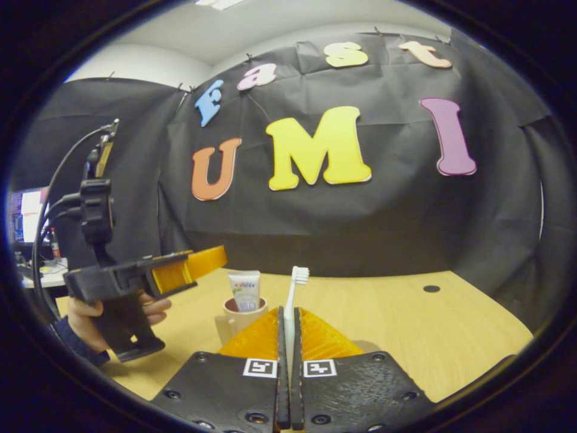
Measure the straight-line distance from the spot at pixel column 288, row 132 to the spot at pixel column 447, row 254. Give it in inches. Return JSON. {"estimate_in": 29.6}
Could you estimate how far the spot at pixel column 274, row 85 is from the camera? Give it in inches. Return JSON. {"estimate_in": 28.1}
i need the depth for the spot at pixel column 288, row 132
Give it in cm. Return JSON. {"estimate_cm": 66.9}
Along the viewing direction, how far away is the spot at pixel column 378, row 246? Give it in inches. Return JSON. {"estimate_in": 22.0}
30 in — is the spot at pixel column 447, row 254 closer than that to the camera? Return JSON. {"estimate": true}
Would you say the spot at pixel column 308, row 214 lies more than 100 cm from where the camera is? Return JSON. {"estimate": false}
